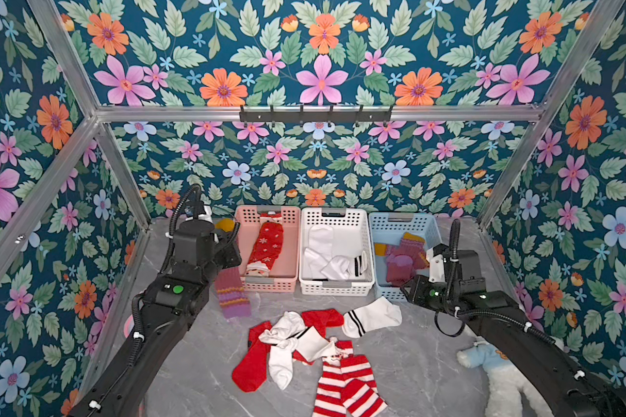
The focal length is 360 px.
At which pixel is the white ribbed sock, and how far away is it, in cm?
(289, 335), 92.1 cm
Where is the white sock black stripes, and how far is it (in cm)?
(360, 262), 107.7 cm
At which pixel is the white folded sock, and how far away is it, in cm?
(381, 313), 99.1 cm
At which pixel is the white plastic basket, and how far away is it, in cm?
(335, 259), 110.3 cm
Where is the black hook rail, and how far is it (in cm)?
(330, 116), 93.2 cm
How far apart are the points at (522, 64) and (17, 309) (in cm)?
126.9
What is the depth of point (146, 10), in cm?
77.4
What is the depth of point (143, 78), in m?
0.887
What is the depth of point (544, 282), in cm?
98.2
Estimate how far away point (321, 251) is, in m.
1.126
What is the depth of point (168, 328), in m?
0.503
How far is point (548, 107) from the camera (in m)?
0.919
